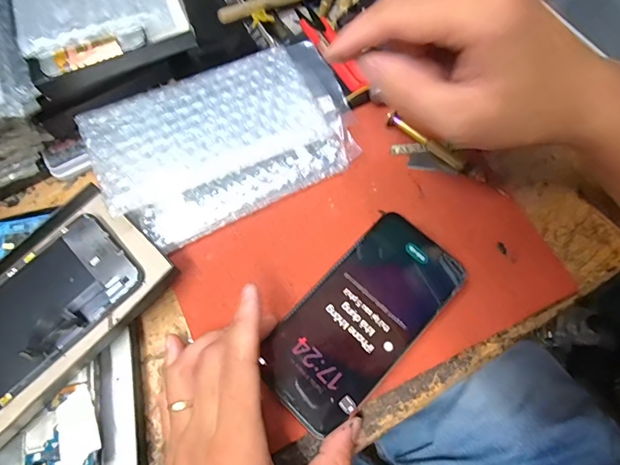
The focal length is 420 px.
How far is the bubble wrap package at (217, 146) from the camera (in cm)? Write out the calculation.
Opposite edges: (101, 193), (347, 104)
True size across the view ≈ 19.4 cm
Size in the image = √((347 - 101)² + (193 - 104)²) = 262 px
Distance = focal length · true size / size in the image = 420 · 19.4 / 262 = 31.1 cm
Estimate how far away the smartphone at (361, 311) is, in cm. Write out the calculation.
Opposite edges: (434, 241), (285, 406)
True size across the view ≈ 14.6 cm
Size in the image = √((434 - 285)² + (406 - 241)²) = 222 px
Distance = focal length · true size / size in the image = 420 · 14.6 / 222 = 27.6 cm
